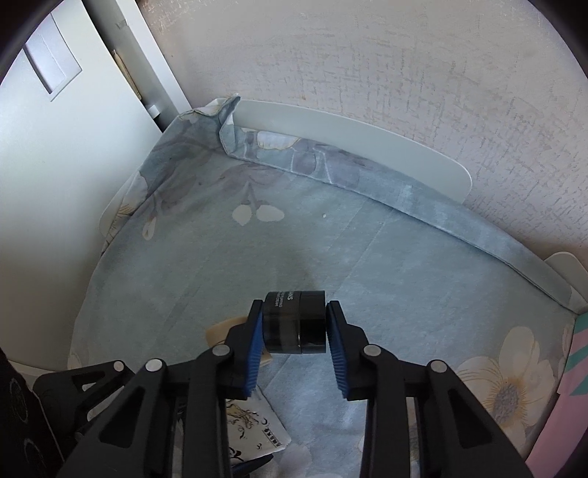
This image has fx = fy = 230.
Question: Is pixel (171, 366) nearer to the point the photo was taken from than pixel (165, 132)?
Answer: Yes

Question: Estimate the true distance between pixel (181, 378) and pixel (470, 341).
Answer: 150mm

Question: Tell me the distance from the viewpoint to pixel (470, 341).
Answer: 96mm

